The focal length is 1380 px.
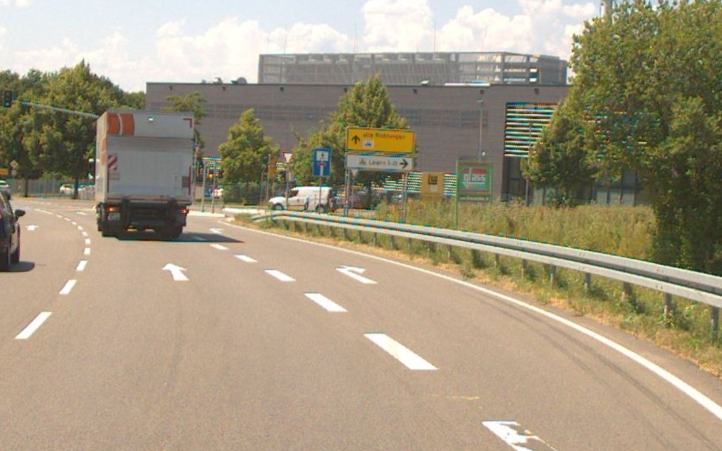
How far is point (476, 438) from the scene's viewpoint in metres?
8.83

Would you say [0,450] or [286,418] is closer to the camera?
[0,450]

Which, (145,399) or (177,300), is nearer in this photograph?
(145,399)

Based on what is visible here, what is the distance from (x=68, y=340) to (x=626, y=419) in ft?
21.0

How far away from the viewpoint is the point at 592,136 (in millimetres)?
39044

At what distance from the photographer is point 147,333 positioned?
14.8 metres

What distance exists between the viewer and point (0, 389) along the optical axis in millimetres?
10456

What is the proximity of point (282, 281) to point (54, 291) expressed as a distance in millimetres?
4644

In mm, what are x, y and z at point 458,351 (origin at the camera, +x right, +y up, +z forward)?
(974, -1203, 13876)

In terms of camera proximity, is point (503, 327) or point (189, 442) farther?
point (503, 327)

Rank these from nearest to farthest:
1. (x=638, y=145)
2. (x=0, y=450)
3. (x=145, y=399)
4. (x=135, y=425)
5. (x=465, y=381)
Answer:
(x=0, y=450) → (x=135, y=425) → (x=145, y=399) → (x=465, y=381) → (x=638, y=145)

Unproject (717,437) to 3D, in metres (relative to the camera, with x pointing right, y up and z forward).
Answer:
(2.35, -1.33, 9.19)

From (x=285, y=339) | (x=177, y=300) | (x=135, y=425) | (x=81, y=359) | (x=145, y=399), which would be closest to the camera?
(x=135, y=425)

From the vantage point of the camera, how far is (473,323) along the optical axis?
1697cm

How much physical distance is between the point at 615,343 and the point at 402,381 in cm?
415

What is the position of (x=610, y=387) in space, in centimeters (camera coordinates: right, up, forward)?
(205, -127, 1140)

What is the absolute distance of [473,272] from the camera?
2569cm

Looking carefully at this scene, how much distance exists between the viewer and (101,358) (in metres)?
12.6

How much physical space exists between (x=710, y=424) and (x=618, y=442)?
119cm

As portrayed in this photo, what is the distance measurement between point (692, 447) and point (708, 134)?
1010 inches

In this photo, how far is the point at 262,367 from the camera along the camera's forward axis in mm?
12236

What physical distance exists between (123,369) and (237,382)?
3.74 ft

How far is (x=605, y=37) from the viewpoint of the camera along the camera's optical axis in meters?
36.0
